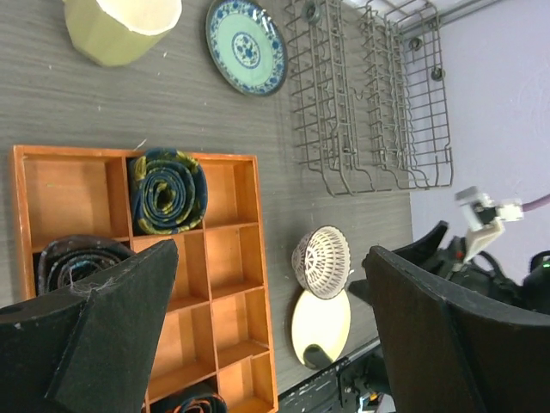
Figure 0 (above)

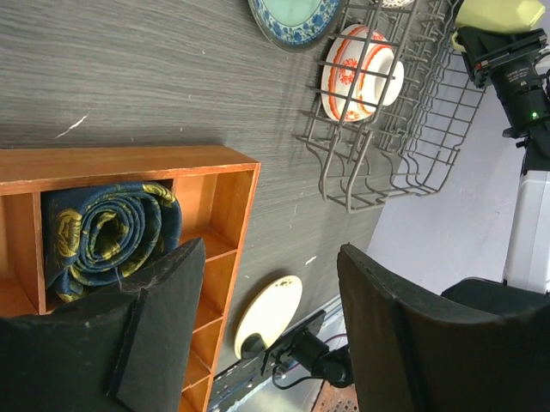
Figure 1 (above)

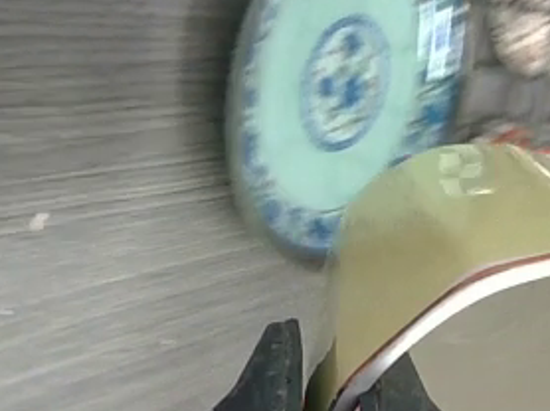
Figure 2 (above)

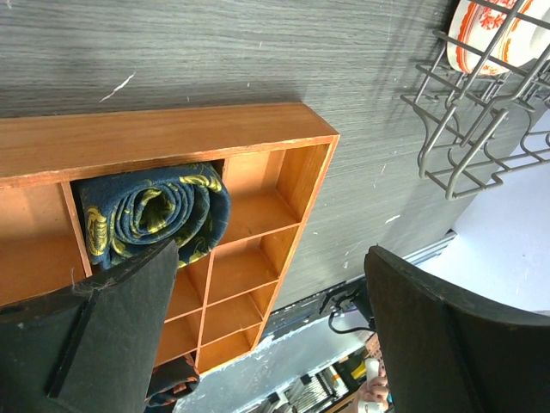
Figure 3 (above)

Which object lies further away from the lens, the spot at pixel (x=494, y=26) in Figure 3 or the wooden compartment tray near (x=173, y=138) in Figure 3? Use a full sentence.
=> Of the spot at pixel (x=494, y=26) in Figure 3 and the wooden compartment tray near (x=173, y=138) in Figure 3, the camera is farther from the spot at pixel (x=494, y=26) in Figure 3.
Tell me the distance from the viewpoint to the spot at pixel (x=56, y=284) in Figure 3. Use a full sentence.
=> From where the picture was taken, the spot at pixel (x=56, y=284) in Figure 3 is about 20.2 cm away.
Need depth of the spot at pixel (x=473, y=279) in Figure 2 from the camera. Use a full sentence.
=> From where the picture was taken, the spot at pixel (x=473, y=279) in Figure 2 is about 11.0 cm away.
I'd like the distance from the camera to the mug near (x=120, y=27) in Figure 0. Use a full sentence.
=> The distance from the camera to the mug near (x=120, y=27) in Figure 0 comes out to 27.9 cm.
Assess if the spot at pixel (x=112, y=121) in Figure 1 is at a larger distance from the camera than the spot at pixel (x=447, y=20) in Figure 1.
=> No.
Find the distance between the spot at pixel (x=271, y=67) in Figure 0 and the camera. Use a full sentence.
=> The depth of the spot at pixel (x=271, y=67) in Figure 0 is 53.3 cm.
